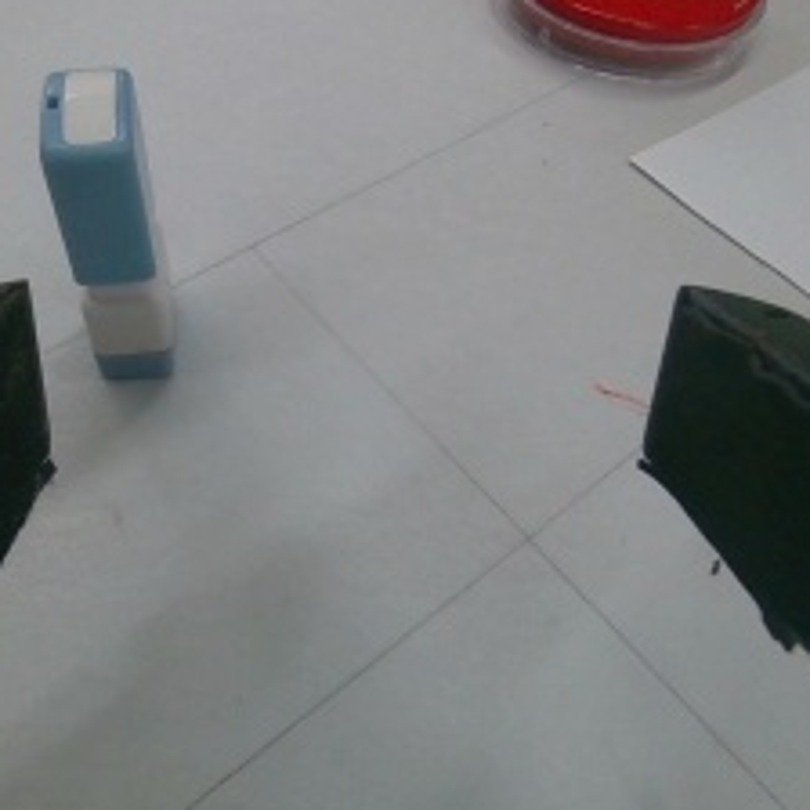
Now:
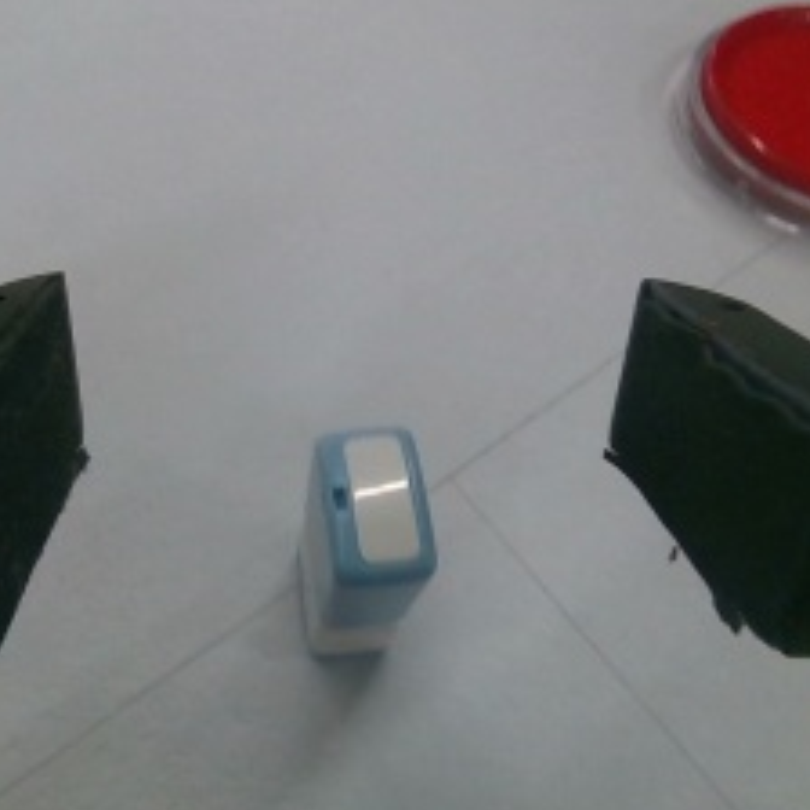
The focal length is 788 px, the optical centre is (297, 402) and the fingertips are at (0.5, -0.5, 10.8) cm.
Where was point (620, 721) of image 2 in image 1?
[388, 428]
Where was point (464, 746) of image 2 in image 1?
[240, 448]
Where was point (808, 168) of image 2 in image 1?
[600, 7]
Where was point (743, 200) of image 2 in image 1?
[546, 47]
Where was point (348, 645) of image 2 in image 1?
[130, 345]
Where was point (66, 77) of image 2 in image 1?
out of view
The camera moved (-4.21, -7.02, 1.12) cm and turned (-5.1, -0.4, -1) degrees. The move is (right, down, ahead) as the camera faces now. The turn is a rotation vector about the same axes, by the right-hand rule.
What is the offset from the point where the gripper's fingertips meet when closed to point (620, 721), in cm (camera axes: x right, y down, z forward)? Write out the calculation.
Match in image 1: (388, 428)
Lens distortion: small
Corrected for the turn = (388, 428) rotated by (5.1, 0.4, 1) degrees = (394, 359)
Parallax in y = 359 - 721 = -362 px
Pixels from centre = 359 - 402 = -43 px
Depth = (focal length × move down - pixels from centre × move ahead) / parallax = (788 × (-7.02) - (-43) × 1.12) / (-362) = (-5531.76 - (-48.16)) / (-362) = -5483.6 / (-362) = 15.1 cm
Right of the camera = (x - centre x) × depth / focal length = (620 - 297) × 15.1 / 788 = 6.2 cm
Down from the camera = (y - centre y) × depth / focal length = (721 - 402) × 15.1 / 788 = 6.1 cm
Offset = (right, down, depth) - fingertips = (6.2, 6.1, 15.1) - (0.5, -0.5, 10.8) = (5.7, 6.6, 4.3) cm
Between the fingers? no
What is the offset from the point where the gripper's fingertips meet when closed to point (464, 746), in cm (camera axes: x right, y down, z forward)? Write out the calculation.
Match in image 1: (240, 448)
Lens distortion: small
Corrected for the turn = (240, 448) rotated by (5.1, 0.4, 1) degrees = (245, 377)
Parallax in y = 377 - 746 = -369 px
Pixels from centre = 377 - 402 = -25 px
Depth = (focal length × move down - pixels from centre × move ahead) / parallax = (788 × (-7.02) - (-25) × 1.12) / (-369) = (-5531.76 - (-28)) / (-369) = -5503.76 / (-369) = 14.9 cm
Right of the camera = (x - centre x) × depth / focal length = (464 - 297) × 14.9 / 788 = 3.2 cm
Down from the camera = (y - centre y) × depth / focal length = (746 - 402) × 14.9 / 788 = 6.5 cm
Offset = (right, down, depth) - fingertips = (3.2, 6.5, 14.9) - (0.5, -0.5, 10.8) = (2.7, 7.0, 4.1) cm
Between the fingers? no
